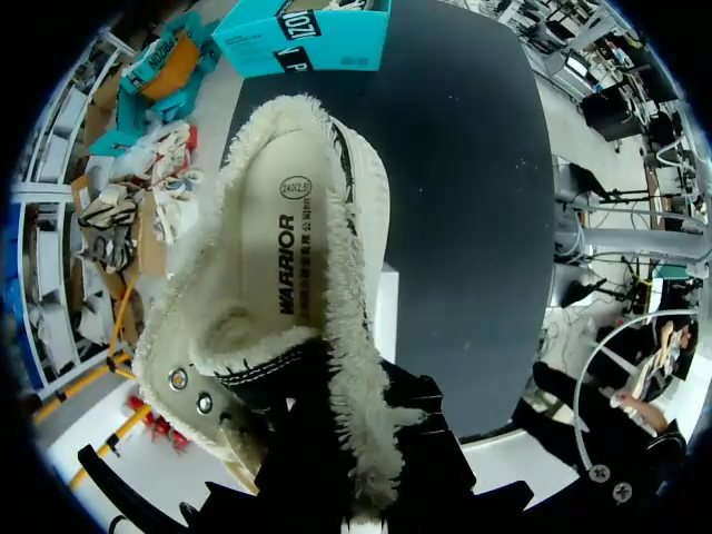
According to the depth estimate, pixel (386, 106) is 337 millimetres from the camera.
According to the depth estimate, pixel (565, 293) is 872 millimetres from the camera.
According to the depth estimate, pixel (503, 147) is 354 millimetres from the camera.
